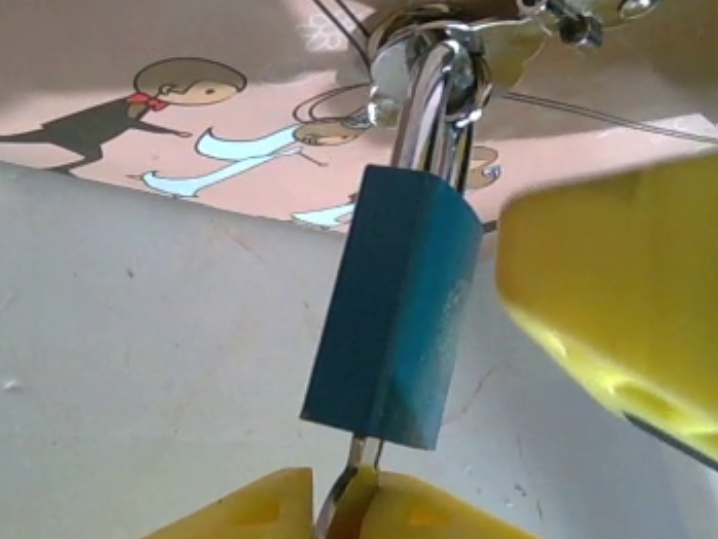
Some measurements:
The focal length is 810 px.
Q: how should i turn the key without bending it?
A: grip it firmly and twist gently
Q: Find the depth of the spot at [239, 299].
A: Estimated at 13.7cm.
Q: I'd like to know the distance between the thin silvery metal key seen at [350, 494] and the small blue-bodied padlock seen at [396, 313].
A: I get 2.1cm.
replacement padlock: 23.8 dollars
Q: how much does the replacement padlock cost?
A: 23.8 dollars
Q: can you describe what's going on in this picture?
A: a blue-green padlock hangs from shiny metal hardware, with a thin silvery key sticking out of its bottom end. yellow gripper fingers are around the key, and another yellow piece shows on the right. behind it there's a pinkish printed surface and a pale grey one.
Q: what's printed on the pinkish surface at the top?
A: cartoon figures
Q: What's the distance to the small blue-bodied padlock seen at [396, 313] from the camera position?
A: Depth: 7.7cm.
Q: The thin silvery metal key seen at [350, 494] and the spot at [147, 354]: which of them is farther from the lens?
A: The farther one is the spot at [147, 354].
